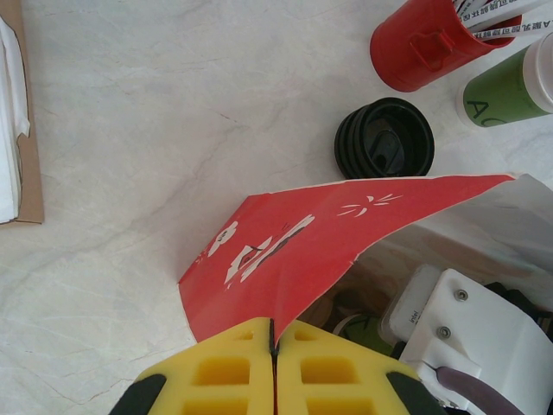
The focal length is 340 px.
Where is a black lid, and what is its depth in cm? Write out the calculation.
Pixel: (384, 140)
Endpoints: (336, 139), (432, 135)
Size in pixels = √((432 - 336)² + (139 - 135)²) = 96 px
True size ≈ 9.8 cm
Depth = focal length · true size / size in pixels = 340 · 9.8 / 96 = 34.7 cm
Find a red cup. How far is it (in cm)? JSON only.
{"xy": [423, 42], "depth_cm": 33.2}
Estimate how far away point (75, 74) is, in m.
0.295
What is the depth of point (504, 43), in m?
0.319
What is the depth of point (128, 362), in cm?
29.4
